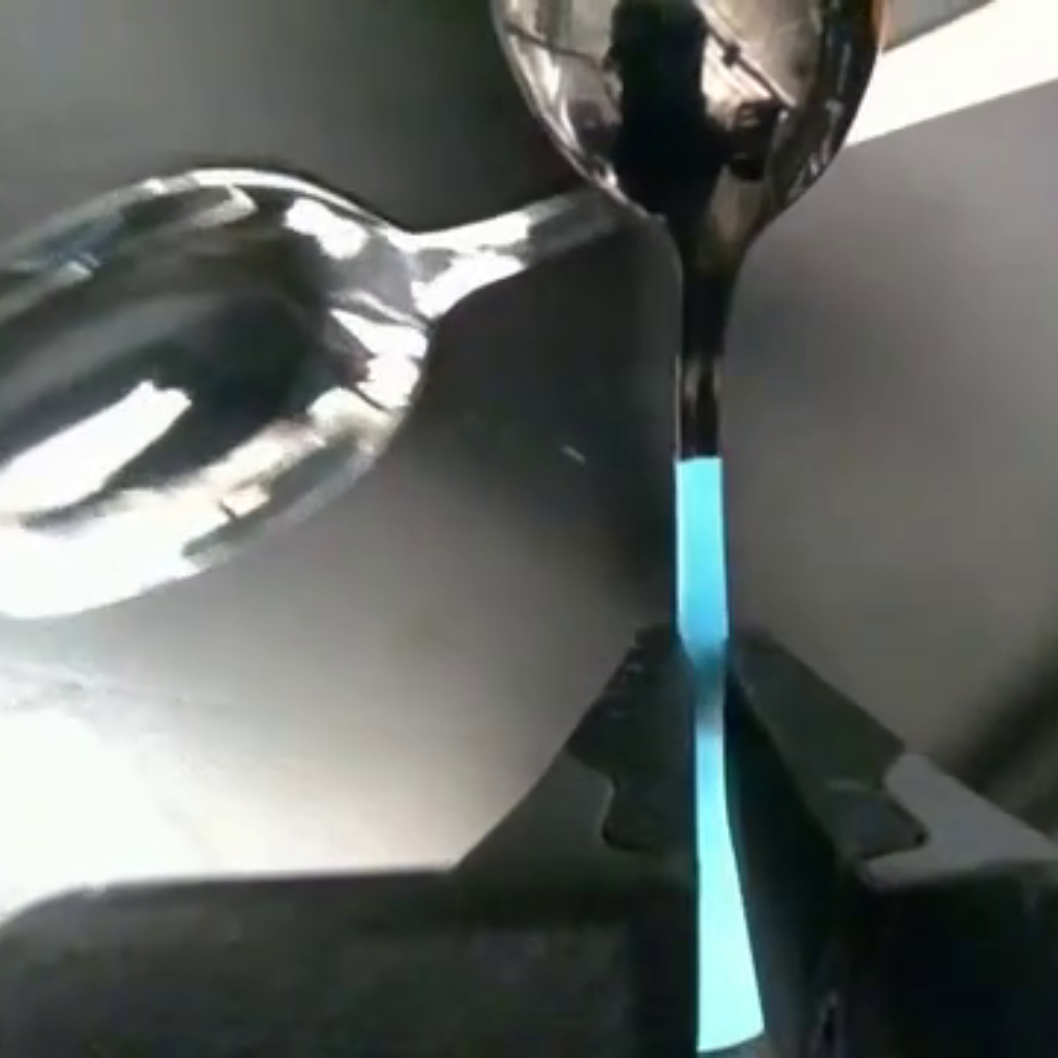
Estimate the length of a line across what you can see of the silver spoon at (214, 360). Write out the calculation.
True size ≈ 3.6 cm
Opposite edges: (121, 191), (300, 516)
Size in the image = √((300 − 121)² + (516 − 191)²) = 371 px
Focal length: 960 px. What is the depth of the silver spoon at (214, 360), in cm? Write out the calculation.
Distance from the camera = focal length × true size / size in the image = 960 × 3.6 / 371 = 9.3 cm
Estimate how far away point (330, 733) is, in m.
0.12
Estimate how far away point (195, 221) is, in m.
0.09
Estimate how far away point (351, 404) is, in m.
0.10
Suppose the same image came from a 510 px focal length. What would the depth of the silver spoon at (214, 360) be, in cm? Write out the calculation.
Distance from the camera = focal length × true size / size in the image = 510 × 3.6 / 371 = 4.9 cm
